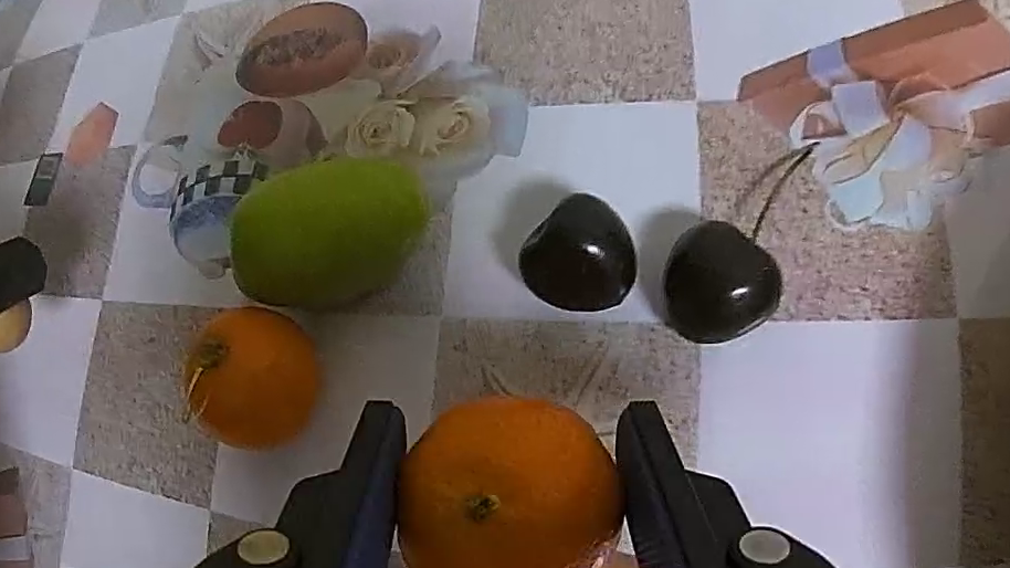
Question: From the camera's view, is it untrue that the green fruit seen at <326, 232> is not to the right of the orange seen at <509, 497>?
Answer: No

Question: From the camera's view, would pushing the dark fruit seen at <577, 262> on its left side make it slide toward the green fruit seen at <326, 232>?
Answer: No

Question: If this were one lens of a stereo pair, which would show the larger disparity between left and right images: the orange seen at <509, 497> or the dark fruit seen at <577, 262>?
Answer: The orange

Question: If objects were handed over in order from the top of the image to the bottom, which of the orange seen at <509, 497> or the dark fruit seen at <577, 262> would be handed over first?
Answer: The dark fruit

